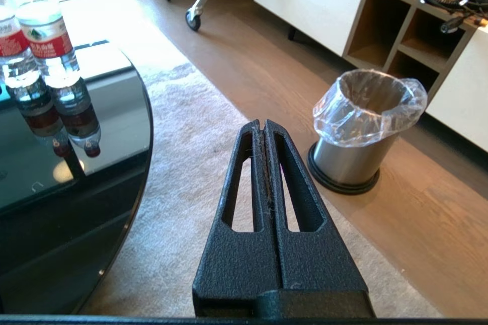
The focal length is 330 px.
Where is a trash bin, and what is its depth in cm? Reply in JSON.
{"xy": [359, 116], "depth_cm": 78.0}
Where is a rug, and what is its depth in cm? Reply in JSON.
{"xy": [145, 288], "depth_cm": 78.4}
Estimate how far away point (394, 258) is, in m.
0.872
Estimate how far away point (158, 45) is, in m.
1.505
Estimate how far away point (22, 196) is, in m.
0.382
